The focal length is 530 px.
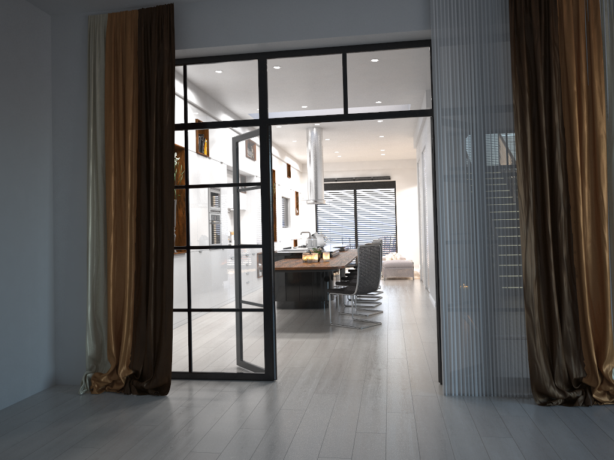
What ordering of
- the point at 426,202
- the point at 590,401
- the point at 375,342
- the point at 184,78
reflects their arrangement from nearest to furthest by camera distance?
the point at 590,401, the point at 184,78, the point at 375,342, the point at 426,202

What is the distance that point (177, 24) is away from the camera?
4.29 meters

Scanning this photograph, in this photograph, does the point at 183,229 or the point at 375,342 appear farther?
the point at 375,342

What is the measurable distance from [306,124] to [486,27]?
275 inches

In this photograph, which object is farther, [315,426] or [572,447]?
[315,426]

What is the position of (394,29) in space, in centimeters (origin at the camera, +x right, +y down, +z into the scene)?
(66, -141, 402)

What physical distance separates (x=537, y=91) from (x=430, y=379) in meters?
2.33

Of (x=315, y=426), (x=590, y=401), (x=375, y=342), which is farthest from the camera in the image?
(x=375, y=342)

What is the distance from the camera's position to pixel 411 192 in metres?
16.5

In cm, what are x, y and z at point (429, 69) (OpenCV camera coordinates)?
(97, -116, 419)

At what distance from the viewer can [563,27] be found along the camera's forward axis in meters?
3.78

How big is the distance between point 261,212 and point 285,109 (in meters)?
0.87

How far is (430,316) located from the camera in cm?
725

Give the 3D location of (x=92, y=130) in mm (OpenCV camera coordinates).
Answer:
(-1734, -695, 4300)

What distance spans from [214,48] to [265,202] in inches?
51.5

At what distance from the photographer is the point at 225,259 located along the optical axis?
4.41 metres

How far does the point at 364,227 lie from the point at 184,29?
1326 centimetres

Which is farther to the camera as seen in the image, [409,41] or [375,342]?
[375,342]

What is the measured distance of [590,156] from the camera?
3.72 meters

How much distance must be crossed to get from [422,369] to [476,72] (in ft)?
8.12

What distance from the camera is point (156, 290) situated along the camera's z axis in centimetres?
413

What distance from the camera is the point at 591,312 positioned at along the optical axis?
12.1 feet

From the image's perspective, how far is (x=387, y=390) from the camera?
3993mm
